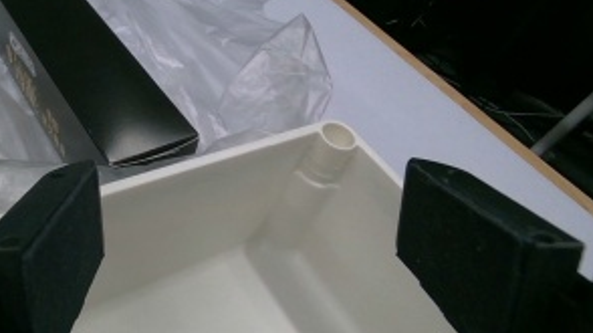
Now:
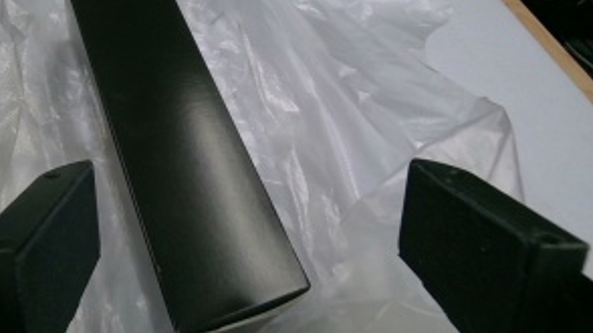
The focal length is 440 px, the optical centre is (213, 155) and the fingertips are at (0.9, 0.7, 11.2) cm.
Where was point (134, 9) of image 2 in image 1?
out of view
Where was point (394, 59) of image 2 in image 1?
[244, 19]
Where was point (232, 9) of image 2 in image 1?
[122, 4]
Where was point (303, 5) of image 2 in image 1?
out of view
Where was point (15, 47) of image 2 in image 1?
out of view
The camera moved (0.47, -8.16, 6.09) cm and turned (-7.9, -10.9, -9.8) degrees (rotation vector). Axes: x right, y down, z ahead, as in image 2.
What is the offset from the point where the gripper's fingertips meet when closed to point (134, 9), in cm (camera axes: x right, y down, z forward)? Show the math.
In image 1: out of view, so can't triangulate
Depth: about 20.1 cm
Right of the camera = (x - centre x) * depth / focal length = (134 - 213) * 20.1 / 440 = -3.6 cm
Down from the camera = (y - centre y) * depth / focal length = (9 - 155) * 20.1 / 440 = -6.7 cm
From the fingertips = (right, down, depth) - fingertips = (-3.6, -6.7, 20.1) - (0.9, 0.7, 11.2) = (-4.5, -7.4, 8.9) cm
Between the fingers? no
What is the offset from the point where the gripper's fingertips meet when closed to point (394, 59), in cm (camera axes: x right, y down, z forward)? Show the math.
In image 1: (244, 19)
Lens distortion: small
Corrected for the turn = (244, 19) rotated by (7.9, 10.9, 9.8) degrees = (365, -42)
Shift in y = -42 - 59 = -101 px
Pixels from centre = -42 - 155 = -197 px
Depth = (focal length * move down - pixels from centre * move ahead) / shift = (440 * (-8.16) - (-197) * 6.09) / (-101) = (-3590.4 - (-1199.73)) / (-101) = -2390.67 / (-101) = 23.7 cm
Right of the camera = (x - centre x) * depth / focal length = (394 - 213) * 23.7 / 440 = 9.7 cm
Down from the camera = (y - centre y) * depth / focal length = (59 - 155) * 23.7 / 440 = -5.2 cm
From the fingertips = (right, down, depth) - fingertips = (9.7, -5.2, 23.7) - (0.9, 0.7, 11.2) = (8.8, -5.9, 12.5) cm
Between the fingers? no
